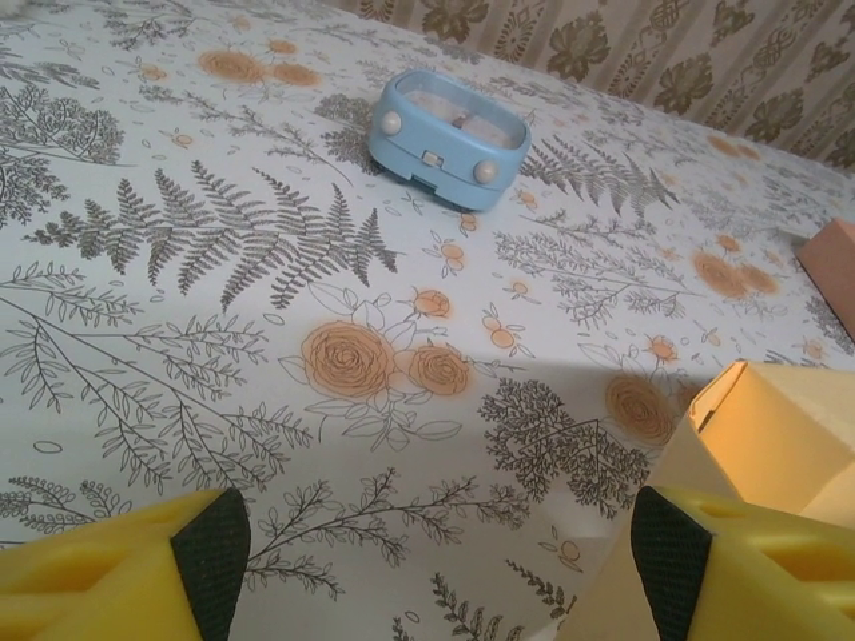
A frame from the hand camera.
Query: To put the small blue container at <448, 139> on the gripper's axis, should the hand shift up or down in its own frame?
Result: up
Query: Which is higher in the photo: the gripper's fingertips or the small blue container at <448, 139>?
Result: the small blue container at <448, 139>
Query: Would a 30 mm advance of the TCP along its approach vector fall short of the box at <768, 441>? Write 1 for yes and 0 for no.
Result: 1
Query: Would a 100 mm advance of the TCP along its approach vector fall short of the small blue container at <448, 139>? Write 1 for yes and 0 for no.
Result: 1
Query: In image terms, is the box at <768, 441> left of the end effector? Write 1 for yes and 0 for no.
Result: 0
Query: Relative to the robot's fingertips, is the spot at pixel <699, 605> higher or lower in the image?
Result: lower
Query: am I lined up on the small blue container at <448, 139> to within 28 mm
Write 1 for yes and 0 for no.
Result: 0
